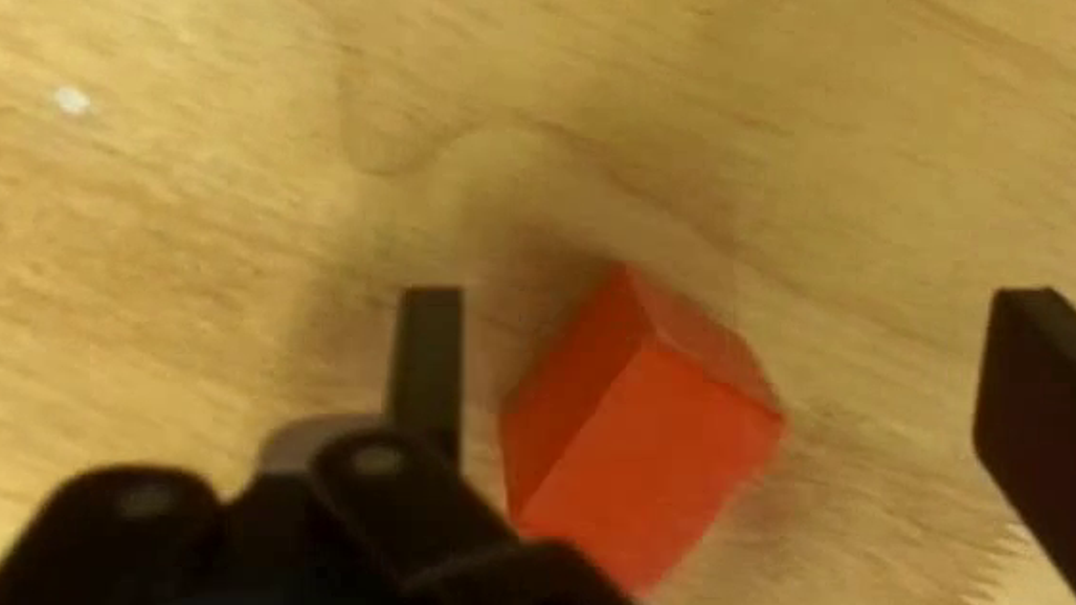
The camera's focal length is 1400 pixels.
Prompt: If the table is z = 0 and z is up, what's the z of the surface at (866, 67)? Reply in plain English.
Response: Its height is 0.0 centimeters.

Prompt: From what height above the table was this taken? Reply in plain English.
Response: It's 22.4 centimeters up.

